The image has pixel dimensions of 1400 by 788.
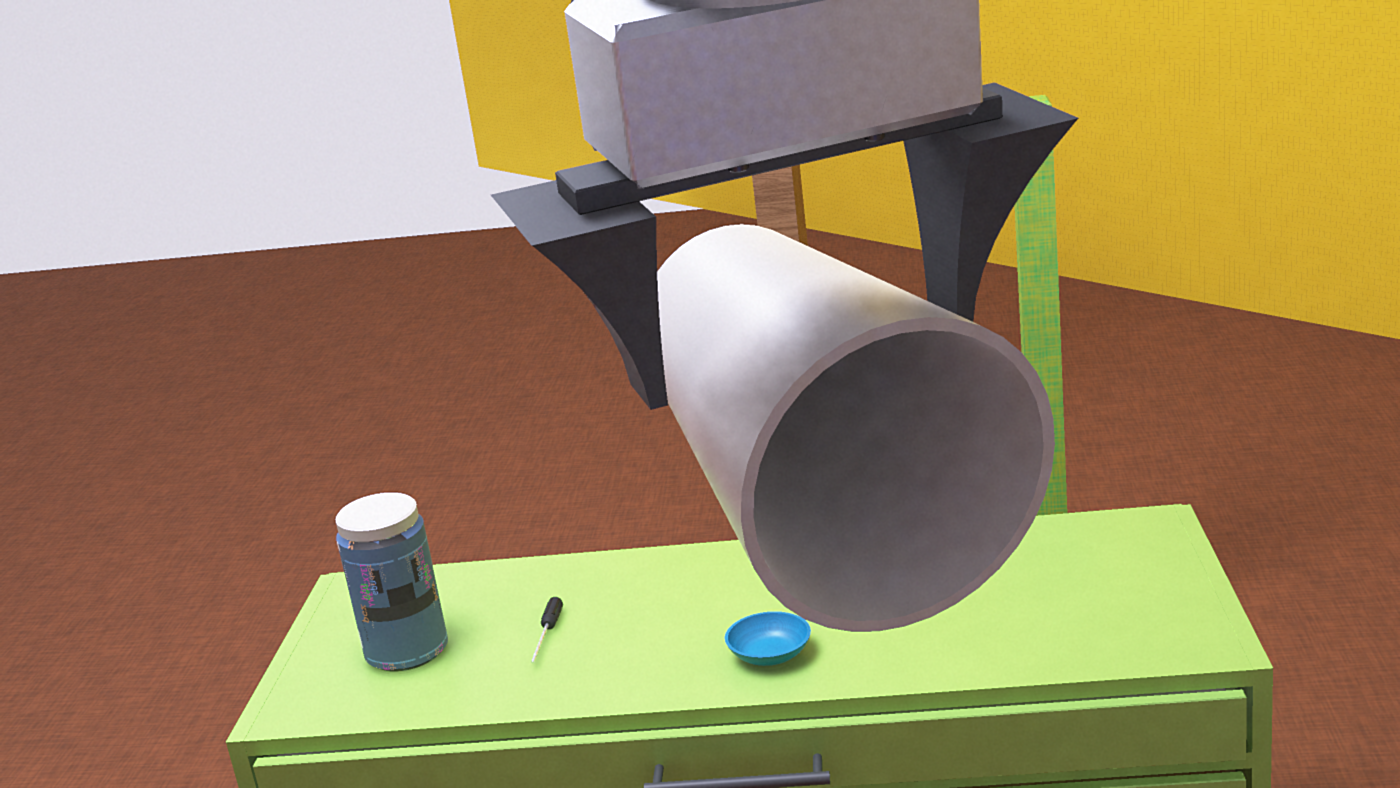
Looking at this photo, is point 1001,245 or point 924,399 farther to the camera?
point 1001,245

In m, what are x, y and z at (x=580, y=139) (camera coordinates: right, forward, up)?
(-0.361, 4.772, 0.768)

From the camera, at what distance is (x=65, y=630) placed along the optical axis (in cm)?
256.9

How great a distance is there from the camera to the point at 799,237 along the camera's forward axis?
2233mm

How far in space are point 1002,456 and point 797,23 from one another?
115mm

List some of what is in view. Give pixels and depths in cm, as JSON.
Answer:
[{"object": "cup", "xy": [864, 442], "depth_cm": 42.5}]

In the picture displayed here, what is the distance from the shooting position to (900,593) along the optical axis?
380 millimetres

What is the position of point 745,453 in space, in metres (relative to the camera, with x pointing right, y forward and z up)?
(0.010, 0.344, -0.013)

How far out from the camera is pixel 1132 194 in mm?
3344

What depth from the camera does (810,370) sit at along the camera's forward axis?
0.338 m

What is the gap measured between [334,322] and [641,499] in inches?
56.55

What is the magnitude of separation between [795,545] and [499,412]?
9.368 ft

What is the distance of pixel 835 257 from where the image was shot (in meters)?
3.887

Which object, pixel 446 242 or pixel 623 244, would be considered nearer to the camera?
pixel 623 244

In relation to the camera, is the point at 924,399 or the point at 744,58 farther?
the point at 924,399

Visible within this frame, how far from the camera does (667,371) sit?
411 millimetres

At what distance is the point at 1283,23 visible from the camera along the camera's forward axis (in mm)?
2960
